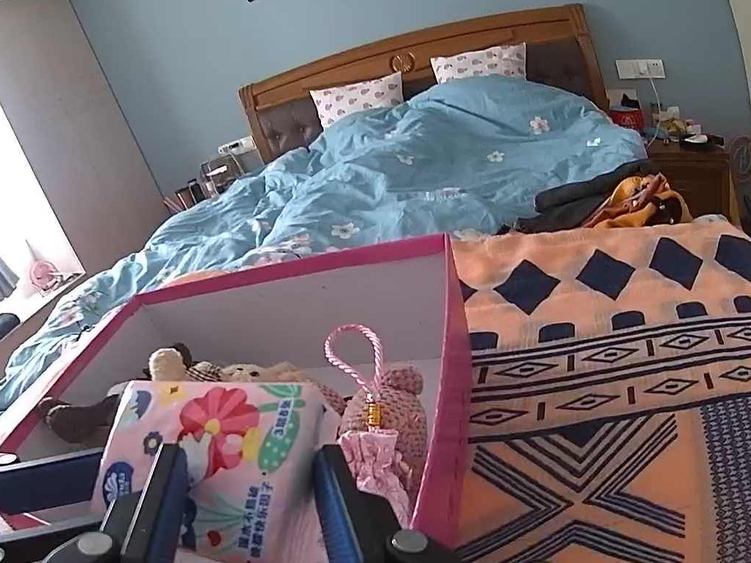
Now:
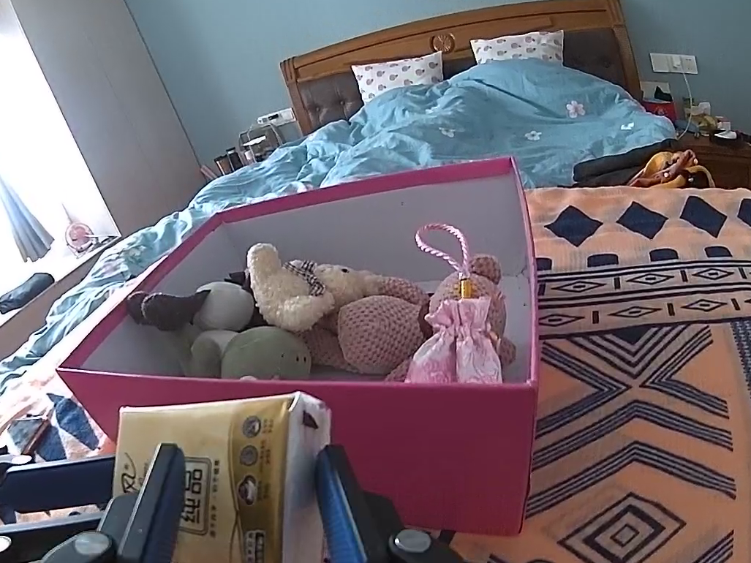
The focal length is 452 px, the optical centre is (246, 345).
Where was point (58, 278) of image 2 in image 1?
[23, 319]
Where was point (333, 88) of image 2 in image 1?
[292, 115]
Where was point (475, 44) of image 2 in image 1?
[435, 62]
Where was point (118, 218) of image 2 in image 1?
[82, 255]
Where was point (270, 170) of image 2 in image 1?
[228, 206]
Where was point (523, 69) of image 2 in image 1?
[484, 87]
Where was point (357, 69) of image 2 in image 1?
[315, 94]
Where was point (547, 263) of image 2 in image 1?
[492, 339]
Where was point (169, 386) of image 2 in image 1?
hidden
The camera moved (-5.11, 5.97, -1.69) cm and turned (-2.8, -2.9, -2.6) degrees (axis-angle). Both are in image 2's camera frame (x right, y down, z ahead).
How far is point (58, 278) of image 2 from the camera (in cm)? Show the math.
Match in image 1: (23, 319)
Lens distortion: too large to triangulate
Depth ≈ 223.7 cm
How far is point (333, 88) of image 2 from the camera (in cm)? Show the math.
Match in image 1: (292, 115)
Lens distortion: too large to triangulate
Depth ≈ 195.7 cm
